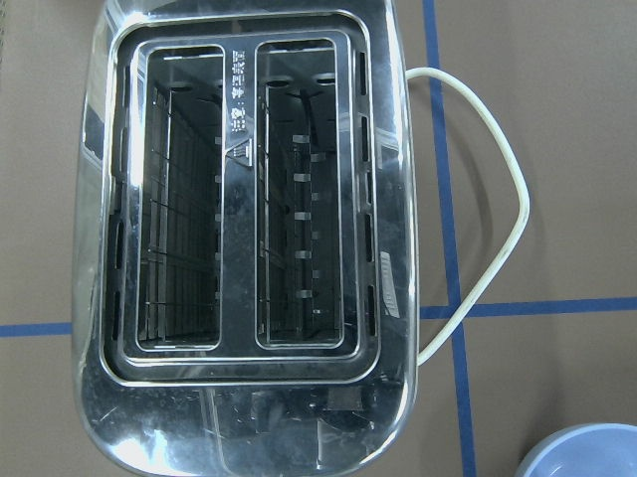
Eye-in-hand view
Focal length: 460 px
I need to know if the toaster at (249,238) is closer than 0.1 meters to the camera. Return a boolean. false
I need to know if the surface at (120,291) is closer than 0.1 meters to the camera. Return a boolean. false
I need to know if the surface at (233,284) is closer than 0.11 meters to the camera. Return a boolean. false
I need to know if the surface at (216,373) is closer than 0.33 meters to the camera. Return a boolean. true
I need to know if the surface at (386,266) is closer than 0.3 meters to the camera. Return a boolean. true
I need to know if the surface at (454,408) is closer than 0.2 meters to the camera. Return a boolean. false
